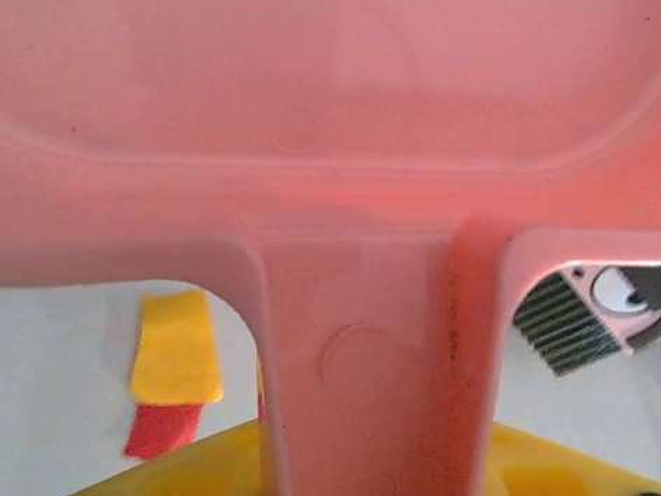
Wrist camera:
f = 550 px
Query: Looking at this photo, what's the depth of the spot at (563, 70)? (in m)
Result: About 0.085 meters.
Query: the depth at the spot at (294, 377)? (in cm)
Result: About 6.1 centimeters.
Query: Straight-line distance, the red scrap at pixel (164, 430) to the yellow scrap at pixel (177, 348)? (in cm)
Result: About 4.7 centimeters.
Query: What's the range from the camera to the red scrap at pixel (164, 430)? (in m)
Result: About 0.321 meters.
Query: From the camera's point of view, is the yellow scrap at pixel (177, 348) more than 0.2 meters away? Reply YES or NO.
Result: YES.
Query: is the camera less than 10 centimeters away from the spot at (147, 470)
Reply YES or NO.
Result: YES.
